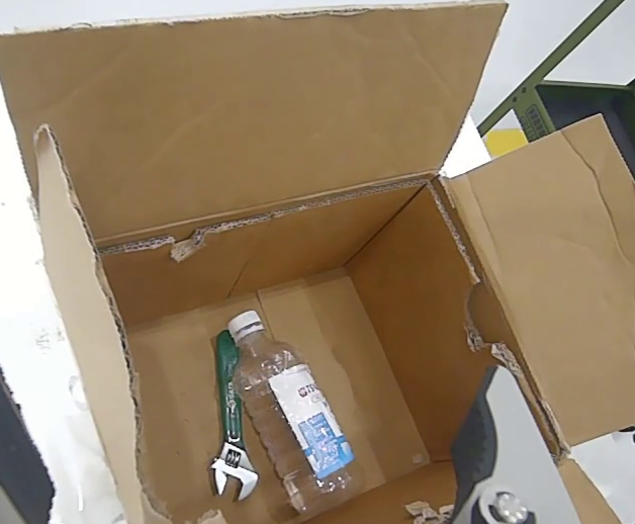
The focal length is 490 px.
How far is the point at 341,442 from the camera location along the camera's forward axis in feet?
1.28

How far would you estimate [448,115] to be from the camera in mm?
374

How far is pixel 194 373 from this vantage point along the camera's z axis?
42.8 centimetres

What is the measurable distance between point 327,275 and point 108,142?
0.31 m

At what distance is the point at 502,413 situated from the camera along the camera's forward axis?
4.28 inches

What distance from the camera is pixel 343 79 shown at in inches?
11.88

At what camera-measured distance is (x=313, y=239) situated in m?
0.41

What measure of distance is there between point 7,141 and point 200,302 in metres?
0.25

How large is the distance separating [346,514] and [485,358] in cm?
17.2

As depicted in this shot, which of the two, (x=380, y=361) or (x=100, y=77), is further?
(x=380, y=361)

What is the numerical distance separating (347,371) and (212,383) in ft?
0.46

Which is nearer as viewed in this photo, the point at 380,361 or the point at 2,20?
the point at 380,361

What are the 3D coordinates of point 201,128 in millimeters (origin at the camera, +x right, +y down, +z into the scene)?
(-62, -71, 267)

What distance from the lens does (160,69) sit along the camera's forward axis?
0.23 metres

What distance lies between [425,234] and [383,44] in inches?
6.83

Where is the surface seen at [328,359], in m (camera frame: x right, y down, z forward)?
(0.011, 0.098, 0.487)

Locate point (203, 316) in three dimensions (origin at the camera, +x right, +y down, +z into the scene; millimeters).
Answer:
(-107, 50, 452)

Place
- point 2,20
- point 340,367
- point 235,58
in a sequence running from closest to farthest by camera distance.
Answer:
point 235,58
point 340,367
point 2,20

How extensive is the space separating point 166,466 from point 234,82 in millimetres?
302

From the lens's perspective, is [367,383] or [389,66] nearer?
[389,66]

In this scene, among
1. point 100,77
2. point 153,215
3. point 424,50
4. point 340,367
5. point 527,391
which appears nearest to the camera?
point 100,77

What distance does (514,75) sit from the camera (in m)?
1.98

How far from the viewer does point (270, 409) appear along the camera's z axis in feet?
1.45
